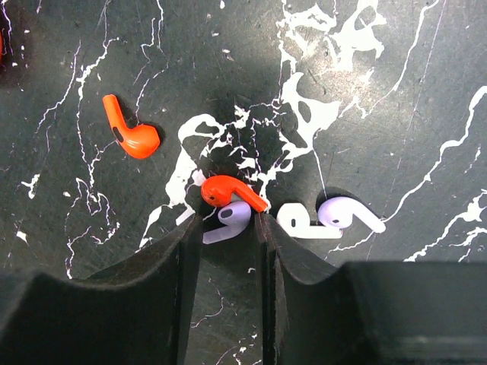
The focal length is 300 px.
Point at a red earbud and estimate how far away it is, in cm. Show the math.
Location: (218, 188)
Endpoints: (200, 189), (258, 195)
Apparent span = √((258 - 200)² + (195 - 189)²) = 58 px
Physical span ≈ 2.8 cm
Depth = focal length · physical span / apparent span = 300 · 2.8 / 58 = 14.5 cm
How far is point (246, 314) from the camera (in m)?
0.173
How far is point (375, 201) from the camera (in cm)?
14.3
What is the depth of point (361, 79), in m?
0.127
